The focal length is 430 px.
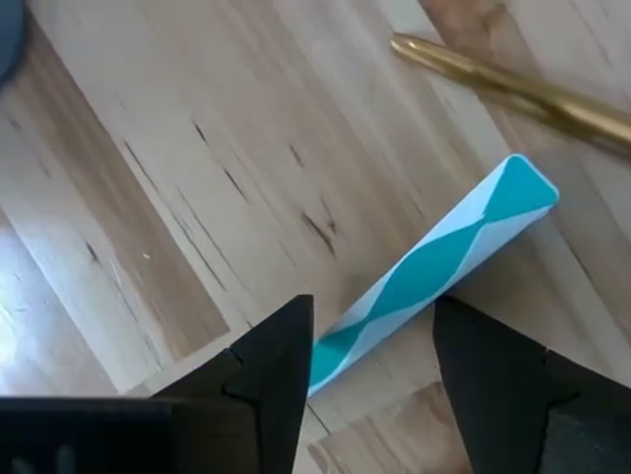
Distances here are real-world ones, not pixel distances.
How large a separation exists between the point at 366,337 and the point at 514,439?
4.0cm

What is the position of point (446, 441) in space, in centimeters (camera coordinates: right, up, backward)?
(3.4, -5.4, -10.9)

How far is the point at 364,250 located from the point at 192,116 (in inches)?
2.25

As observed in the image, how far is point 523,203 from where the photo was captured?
87 mm

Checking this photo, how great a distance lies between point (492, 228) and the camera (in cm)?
8.9

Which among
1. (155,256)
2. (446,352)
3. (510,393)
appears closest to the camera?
(510,393)

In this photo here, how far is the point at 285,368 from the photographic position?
0.230 feet

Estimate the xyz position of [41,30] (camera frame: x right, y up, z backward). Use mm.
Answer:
(-75, 56, -121)

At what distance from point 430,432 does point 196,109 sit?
0.342ft

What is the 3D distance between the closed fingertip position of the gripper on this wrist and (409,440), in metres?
0.035

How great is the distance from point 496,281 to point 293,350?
0.055 metres

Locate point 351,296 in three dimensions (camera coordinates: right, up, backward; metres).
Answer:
(0.009, -0.015, -0.110)

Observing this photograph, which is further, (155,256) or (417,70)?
(155,256)

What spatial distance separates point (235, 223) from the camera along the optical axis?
4.52 inches

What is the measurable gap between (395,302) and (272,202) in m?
0.041

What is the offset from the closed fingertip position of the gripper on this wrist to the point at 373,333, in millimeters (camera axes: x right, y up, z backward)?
(-3, -3, 10)

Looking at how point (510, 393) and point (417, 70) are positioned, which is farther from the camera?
point (417, 70)

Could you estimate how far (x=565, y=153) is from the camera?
93 millimetres

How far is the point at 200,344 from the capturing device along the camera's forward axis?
122 millimetres

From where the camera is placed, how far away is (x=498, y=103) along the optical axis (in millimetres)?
95

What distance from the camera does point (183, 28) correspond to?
111 millimetres

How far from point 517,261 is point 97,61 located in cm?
12.1

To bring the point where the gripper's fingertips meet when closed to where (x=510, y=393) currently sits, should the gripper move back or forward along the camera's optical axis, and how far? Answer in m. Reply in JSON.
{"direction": "back", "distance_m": 0.042}

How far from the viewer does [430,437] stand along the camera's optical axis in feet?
0.359

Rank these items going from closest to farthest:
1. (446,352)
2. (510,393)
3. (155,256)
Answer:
1. (510,393)
2. (446,352)
3. (155,256)

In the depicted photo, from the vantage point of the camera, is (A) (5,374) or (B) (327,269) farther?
(A) (5,374)

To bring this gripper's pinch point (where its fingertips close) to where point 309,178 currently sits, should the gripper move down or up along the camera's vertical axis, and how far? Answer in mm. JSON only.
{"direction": "up", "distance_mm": 35}
